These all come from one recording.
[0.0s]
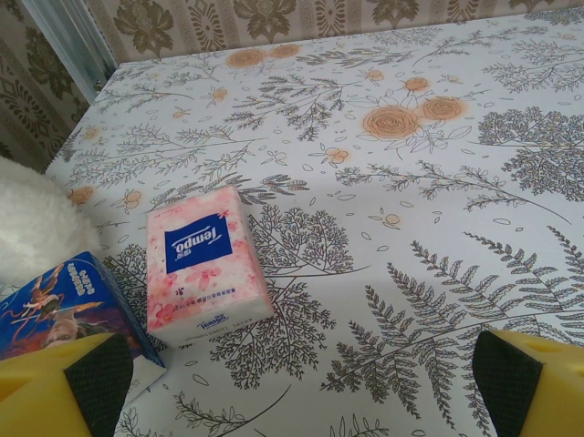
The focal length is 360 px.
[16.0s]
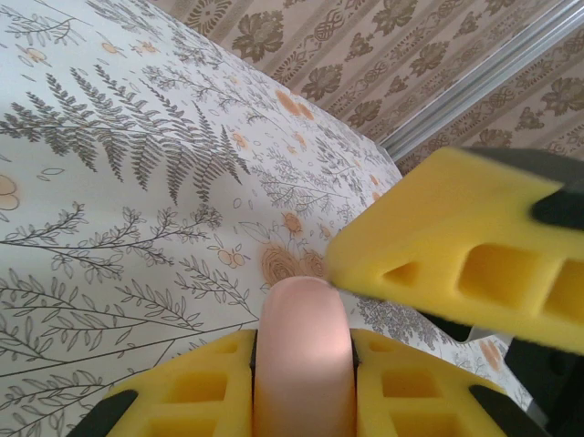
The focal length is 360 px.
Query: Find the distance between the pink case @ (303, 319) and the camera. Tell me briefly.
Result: About 7.0 centimetres.
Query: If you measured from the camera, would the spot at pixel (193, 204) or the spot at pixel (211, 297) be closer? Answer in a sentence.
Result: I'd say the spot at pixel (211, 297).
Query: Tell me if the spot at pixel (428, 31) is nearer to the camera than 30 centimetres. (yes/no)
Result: No
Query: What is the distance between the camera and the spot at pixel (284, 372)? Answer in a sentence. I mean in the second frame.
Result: It's roughly 6.5 centimetres from the lens.
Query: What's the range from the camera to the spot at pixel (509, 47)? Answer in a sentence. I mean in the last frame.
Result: I'd say 63.5 centimetres.
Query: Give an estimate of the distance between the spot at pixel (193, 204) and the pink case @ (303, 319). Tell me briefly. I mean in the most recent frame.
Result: Just about 15.2 centimetres.
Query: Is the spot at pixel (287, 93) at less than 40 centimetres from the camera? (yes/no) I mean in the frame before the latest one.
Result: Yes
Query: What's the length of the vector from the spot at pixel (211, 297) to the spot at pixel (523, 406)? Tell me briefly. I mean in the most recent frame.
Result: Straight line: 46.2 centimetres.
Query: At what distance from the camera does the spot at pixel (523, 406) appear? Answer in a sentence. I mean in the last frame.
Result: The spot at pixel (523, 406) sits about 43.9 centimetres away.
